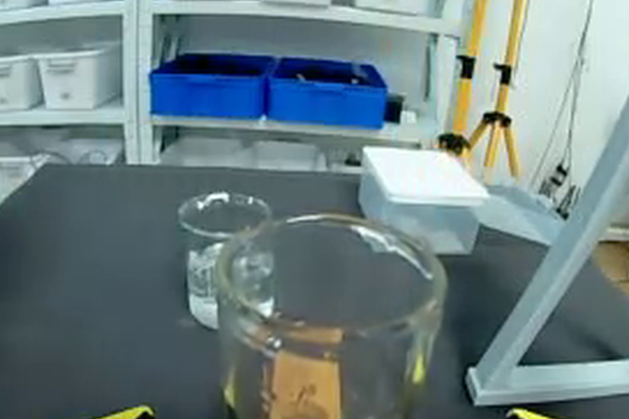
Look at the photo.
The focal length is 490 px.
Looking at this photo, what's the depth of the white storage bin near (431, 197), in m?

0.447 m

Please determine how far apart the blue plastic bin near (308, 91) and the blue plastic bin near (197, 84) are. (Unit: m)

0.386 m

